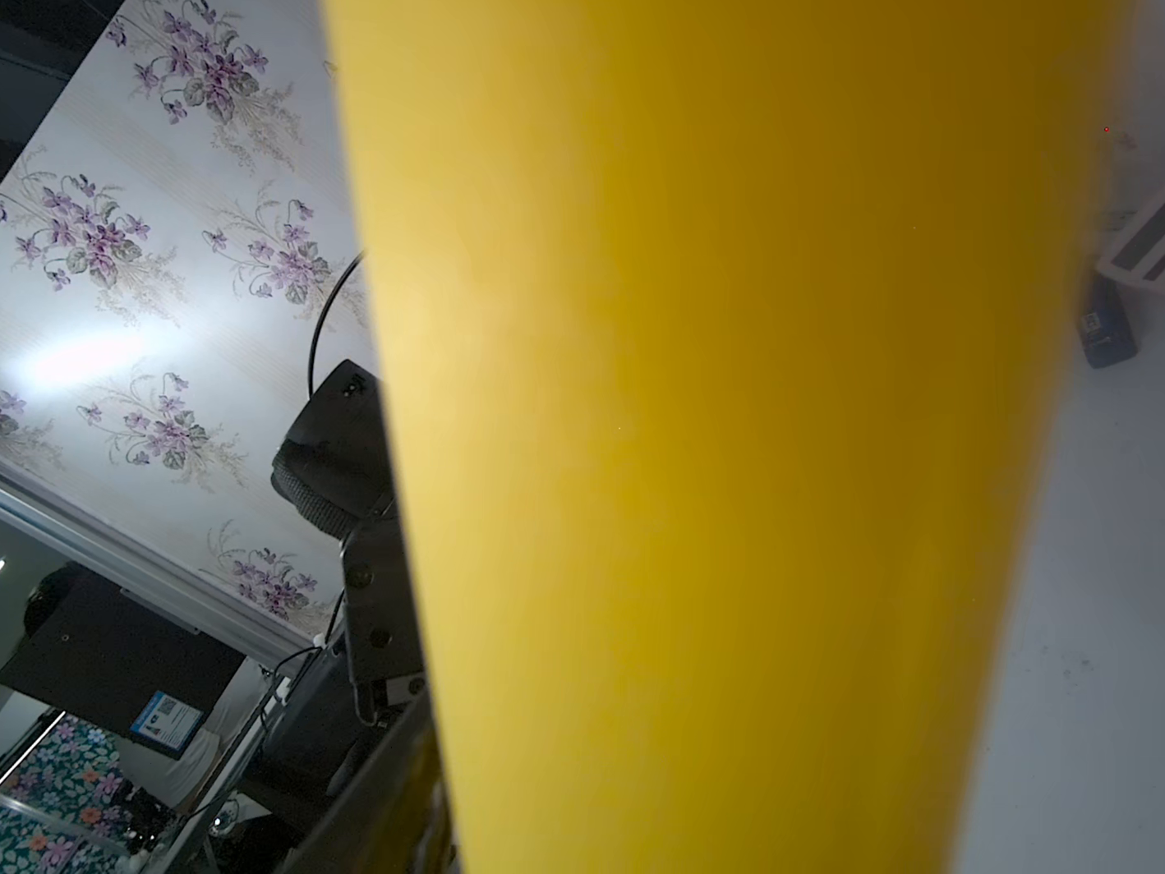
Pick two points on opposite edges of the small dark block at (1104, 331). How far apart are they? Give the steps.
Real size ≈ 8.0 cm
Opposite edges: (1088, 282), (1115, 364)
Apparent size = √((1115 - 1088)² + (364 - 282)²) = 86 px
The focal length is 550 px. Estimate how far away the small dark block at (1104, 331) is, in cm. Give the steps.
Distance from the camera = focal length · real size / apparent size = 550 · 8.0 / 86 = 51.2 cm
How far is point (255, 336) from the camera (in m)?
0.636
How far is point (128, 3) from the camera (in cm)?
54.5
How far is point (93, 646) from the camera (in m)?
0.709
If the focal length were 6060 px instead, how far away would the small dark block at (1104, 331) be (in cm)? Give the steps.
Distance from the camera = focal length · real size / apparent size = 6060 · 8.0 / 86 = 563.7 cm
